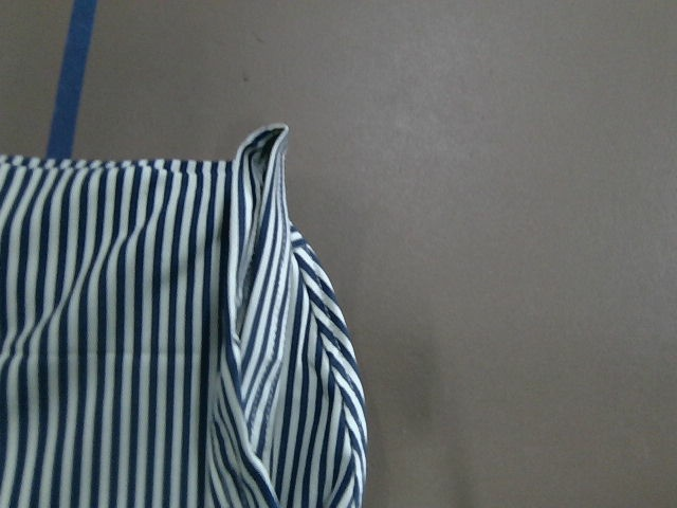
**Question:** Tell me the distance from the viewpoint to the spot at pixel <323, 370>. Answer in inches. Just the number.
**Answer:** 7.5

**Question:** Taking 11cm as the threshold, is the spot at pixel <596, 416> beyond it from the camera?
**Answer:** yep

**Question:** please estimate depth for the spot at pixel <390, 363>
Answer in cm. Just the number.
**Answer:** 20.1

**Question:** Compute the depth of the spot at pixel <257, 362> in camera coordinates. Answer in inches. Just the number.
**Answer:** 7.3

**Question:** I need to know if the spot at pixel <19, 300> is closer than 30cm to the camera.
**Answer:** yep

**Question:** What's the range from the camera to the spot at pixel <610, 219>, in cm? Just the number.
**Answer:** 23.0

